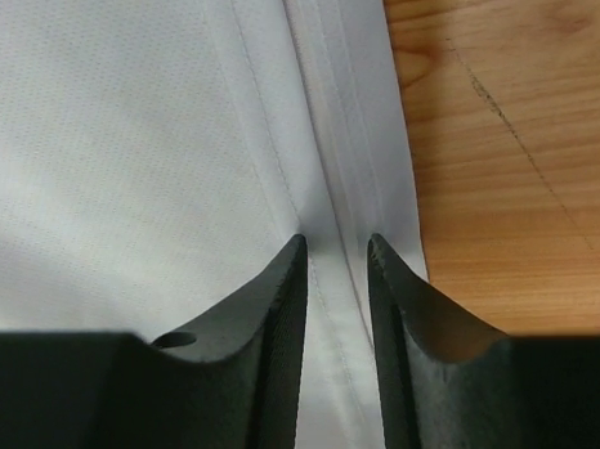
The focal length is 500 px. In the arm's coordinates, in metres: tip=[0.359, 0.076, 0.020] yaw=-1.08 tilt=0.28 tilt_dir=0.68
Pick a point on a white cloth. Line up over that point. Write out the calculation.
White cloth: pixel (169, 98)
Where the gripper would land: (338, 245)
Error right in the picture ~ -0.043 m
Error up in the picture ~ 0.048 m
Picture right, in the arm's axes = (cos(yaw), sin(yaw)) = (cos(-1.08), sin(-1.08)) = (0.471, -0.882)
Picture up, in the arm's axes = (-sin(yaw), cos(yaw)) = (0.882, 0.471)
Move = error right * picture right + error up * picture up = -0.043 * (0.471, -0.882) + 0.048 * (0.882, 0.471) = (0.022, 0.061) m
Goal = tip + move = (0.359, 0.076) + (0.022, 0.061) = (0.381, 0.137) m
Length of the move = sqrt(0.022**2 + 0.061**2) = 0.065 m
Lined up before moving (within 0.02 m)? 0.065 >= 0.02, so no
